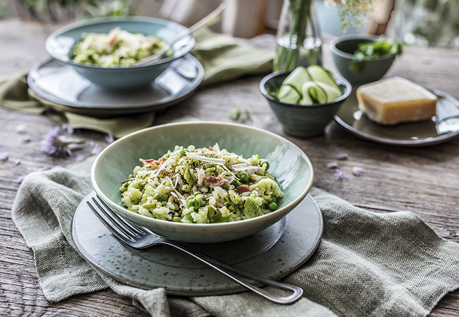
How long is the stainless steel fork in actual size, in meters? 0.207 m
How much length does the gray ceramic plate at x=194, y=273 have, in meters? 0.203 m
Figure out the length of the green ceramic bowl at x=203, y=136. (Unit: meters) 0.218 m
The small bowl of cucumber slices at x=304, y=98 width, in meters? 0.100 m
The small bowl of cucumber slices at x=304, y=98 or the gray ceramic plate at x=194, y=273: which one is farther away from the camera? the small bowl of cucumber slices
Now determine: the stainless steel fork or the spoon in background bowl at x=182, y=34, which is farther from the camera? the spoon in background bowl
